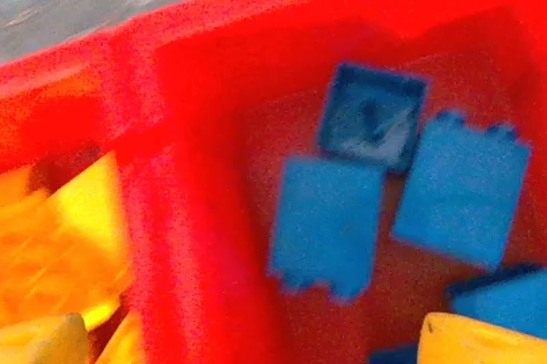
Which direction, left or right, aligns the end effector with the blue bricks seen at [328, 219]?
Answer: right
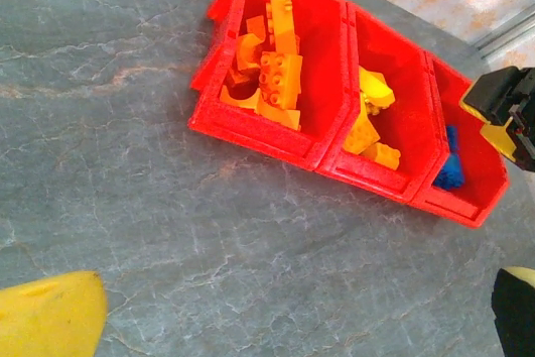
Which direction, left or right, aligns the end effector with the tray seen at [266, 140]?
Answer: left
